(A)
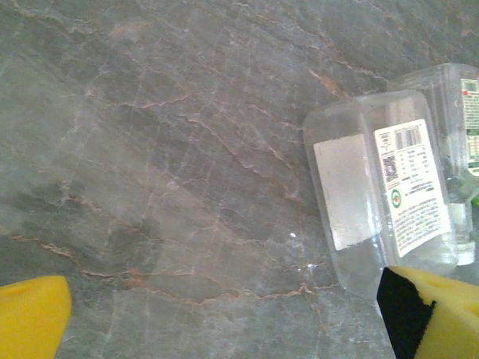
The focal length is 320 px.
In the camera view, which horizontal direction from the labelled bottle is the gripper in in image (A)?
Left
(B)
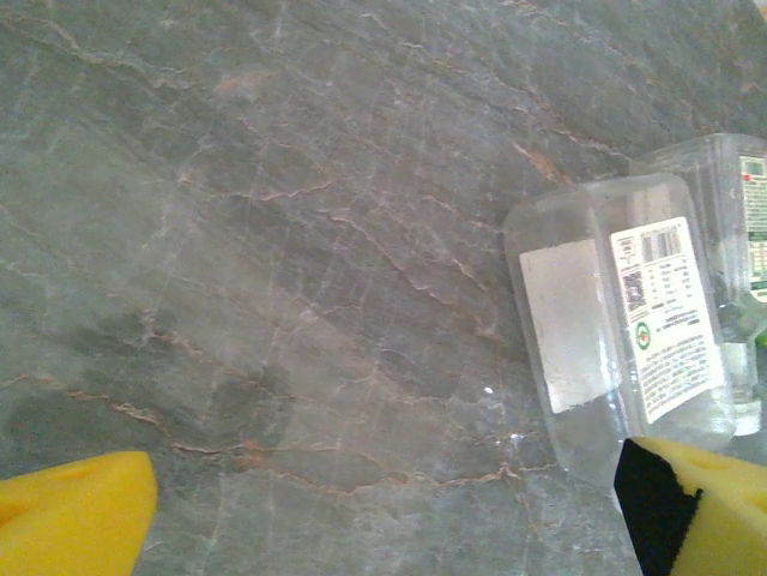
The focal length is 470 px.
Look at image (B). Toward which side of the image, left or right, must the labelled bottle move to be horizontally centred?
Left
